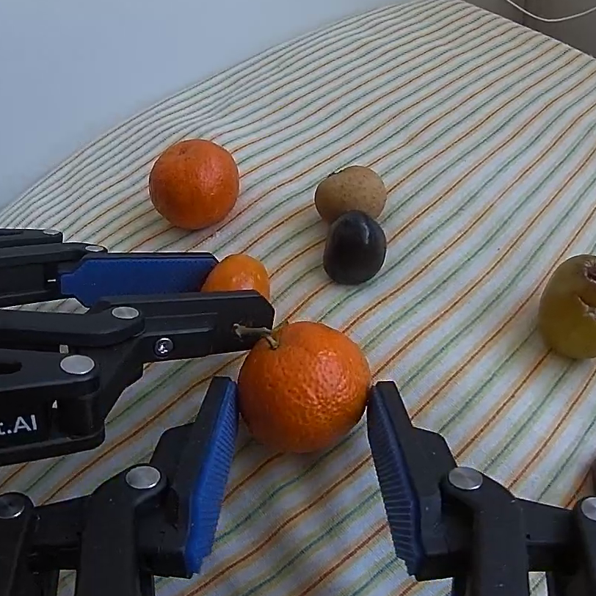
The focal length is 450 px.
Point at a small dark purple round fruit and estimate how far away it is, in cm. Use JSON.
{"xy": [354, 253], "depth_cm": 15.7}
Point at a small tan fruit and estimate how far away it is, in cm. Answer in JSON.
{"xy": [350, 190], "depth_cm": 17.0}
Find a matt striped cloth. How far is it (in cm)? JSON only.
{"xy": [517, 153], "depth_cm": 19.6}
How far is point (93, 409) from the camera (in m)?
0.08
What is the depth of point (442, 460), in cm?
8.5
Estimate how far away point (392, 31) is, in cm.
28.7
